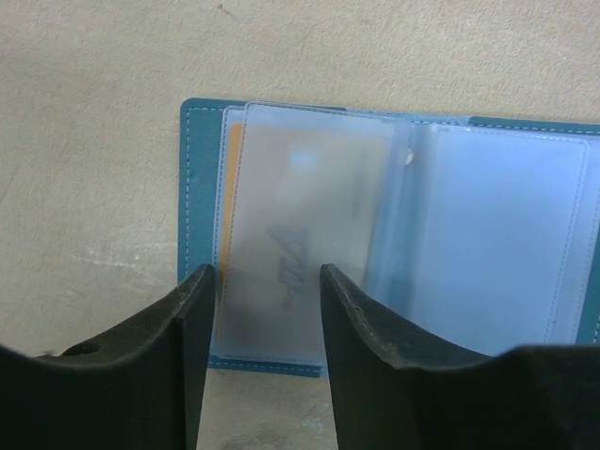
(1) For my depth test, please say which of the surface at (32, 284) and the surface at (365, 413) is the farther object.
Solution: The surface at (32, 284) is deeper.
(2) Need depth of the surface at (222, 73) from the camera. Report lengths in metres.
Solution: Maybe 0.147 metres.
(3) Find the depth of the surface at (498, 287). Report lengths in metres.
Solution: That's 0.156 metres.
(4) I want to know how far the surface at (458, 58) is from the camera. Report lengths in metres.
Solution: 0.146 metres from the camera.
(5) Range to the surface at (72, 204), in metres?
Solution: Close to 0.155 metres.
